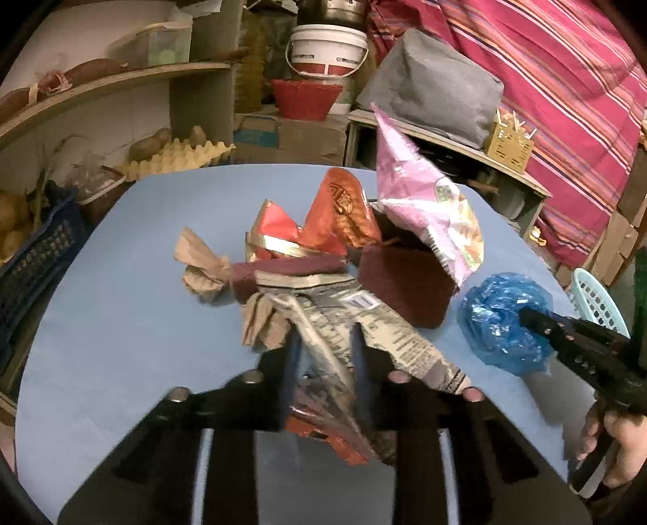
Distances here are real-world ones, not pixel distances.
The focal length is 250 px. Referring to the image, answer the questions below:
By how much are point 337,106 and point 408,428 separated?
98.4 cm

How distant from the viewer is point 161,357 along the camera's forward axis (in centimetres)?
15.3

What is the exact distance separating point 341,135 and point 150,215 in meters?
0.51

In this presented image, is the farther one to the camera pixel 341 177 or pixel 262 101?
pixel 262 101

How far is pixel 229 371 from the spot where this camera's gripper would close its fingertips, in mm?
84

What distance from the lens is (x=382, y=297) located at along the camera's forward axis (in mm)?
199

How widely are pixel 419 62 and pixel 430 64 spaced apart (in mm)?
38

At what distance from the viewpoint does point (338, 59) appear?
66.5 centimetres

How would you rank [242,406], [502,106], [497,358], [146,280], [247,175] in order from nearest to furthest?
[242,406], [497,358], [146,280], [247,175], [502,106]

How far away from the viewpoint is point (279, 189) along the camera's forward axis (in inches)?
13.83

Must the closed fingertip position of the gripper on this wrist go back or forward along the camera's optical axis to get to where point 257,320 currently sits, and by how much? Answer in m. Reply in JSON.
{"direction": "forward", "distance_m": 0.030}

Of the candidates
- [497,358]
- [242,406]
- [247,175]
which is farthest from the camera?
[247,175]

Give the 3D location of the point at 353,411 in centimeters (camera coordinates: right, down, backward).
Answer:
(1.3, 6.3, -9.4)

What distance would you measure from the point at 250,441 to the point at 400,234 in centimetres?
18.0

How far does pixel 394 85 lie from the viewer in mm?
704

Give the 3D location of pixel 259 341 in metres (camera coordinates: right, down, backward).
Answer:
(-0.049, 0.058, -0.179)

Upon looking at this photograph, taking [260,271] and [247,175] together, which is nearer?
[260,271]

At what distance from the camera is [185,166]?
1.703ft

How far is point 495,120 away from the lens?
0.60 metres

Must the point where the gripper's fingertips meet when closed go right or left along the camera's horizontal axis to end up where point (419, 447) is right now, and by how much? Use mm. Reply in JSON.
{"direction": "right", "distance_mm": 25}

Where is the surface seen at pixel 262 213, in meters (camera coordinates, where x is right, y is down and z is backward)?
(-0.053, -0.046, -0.210)

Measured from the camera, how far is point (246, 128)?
648 mm

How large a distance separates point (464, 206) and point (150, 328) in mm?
248

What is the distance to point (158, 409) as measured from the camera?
5.6 cm

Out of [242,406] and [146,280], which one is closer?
[242,406]

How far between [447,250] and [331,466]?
0.14 meters

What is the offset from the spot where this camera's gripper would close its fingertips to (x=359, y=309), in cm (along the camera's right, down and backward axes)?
(2.0, -1.0, -0.7)
